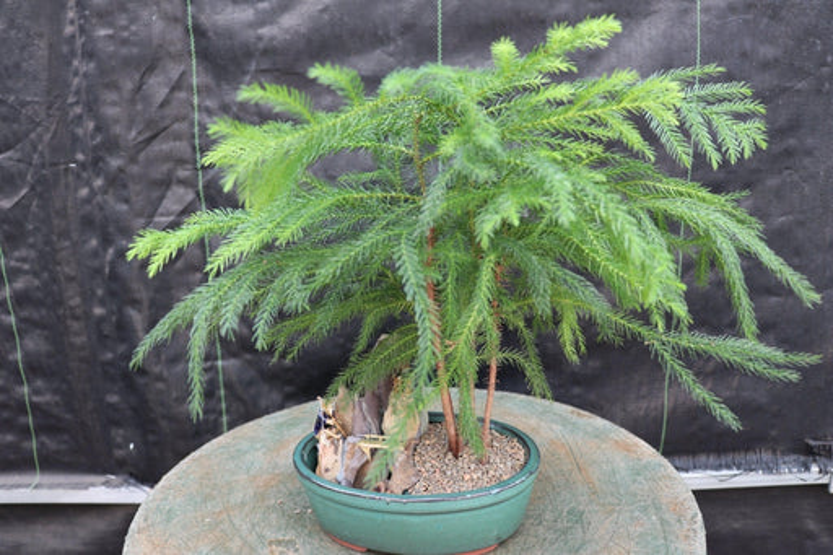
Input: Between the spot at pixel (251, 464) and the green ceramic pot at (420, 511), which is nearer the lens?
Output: From the camera's viewpoint, the closer of the green ceramic pot at (420, 511) and the spot at pixel (251, 464) is the green ceramic pot at (420, 511).
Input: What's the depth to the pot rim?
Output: The depth at the pot rim is 804 millimeters.
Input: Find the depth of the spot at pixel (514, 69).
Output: The estimated depth of the spot at pixel (514, 69) from the camera is 741 millimeters.
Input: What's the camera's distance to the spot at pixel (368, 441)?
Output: The spot at pixel (368, 441) lies at roughly 895 millimeters from the camera.
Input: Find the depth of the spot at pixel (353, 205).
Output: The depth at the spot at pixel (353, 205) is 822 millimeters.
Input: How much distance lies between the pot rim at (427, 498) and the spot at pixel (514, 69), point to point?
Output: In the real scene, the pot rim at (427, 498) and the spot at pixel (514, 69) are separated by 352 millimeters, point to point.
